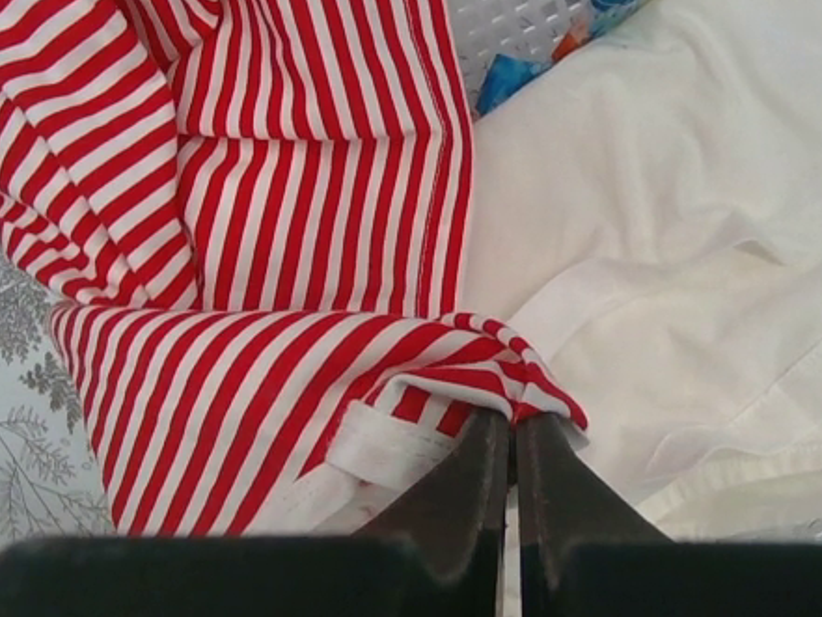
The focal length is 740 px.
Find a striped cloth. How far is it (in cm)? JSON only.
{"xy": [243, 178], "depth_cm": 23.4}
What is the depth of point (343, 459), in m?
0.14
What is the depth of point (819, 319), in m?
0.27
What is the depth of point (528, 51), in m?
0.31
